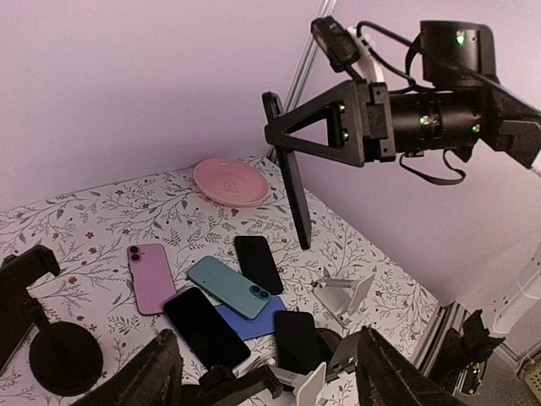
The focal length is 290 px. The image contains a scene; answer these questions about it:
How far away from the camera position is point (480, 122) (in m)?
0.211

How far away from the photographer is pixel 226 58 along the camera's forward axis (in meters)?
0.626

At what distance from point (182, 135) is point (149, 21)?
298mm

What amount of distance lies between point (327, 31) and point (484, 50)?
145mm

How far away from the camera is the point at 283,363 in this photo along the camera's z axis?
1.295ft

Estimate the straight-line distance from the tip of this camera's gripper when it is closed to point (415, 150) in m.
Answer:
0.214

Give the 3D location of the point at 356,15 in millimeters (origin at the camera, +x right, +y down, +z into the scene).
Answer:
(243, -503, 657)

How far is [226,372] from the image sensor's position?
0.597 feet

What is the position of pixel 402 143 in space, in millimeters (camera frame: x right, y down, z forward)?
(116, -48, 226)

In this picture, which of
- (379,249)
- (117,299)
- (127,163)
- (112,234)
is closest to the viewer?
(117,299)

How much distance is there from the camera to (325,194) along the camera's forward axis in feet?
2.875

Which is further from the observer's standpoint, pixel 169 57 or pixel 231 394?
pixel 169 57

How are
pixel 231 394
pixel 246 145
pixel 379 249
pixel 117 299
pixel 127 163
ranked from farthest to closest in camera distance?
pixel 246 145 → pixel 379 249 → pixel 127 163 → pixel 117 299 → pixel 231 394

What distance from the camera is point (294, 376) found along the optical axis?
0.328m

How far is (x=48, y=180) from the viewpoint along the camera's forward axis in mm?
483

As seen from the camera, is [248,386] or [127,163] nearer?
[248,386]

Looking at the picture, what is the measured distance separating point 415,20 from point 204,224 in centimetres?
70.6

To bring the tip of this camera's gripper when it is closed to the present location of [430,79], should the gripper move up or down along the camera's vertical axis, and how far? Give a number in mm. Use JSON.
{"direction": "up", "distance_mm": 160}

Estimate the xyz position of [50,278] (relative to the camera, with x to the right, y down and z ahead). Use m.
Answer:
(-0.363, 0.133, 0.375)

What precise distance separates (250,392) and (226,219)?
0.483 metres

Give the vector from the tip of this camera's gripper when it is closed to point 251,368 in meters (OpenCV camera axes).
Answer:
(-0.025, 0.204, 0.292)

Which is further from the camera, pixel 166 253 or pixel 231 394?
pixel 166 253

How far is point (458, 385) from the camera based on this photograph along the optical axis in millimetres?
420

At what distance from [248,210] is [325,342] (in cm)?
36.3

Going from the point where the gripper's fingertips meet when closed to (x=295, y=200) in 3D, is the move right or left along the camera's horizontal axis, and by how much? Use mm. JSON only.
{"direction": "right", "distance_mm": 23}

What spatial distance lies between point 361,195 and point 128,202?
60.5cm

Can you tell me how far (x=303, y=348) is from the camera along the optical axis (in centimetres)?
42.3
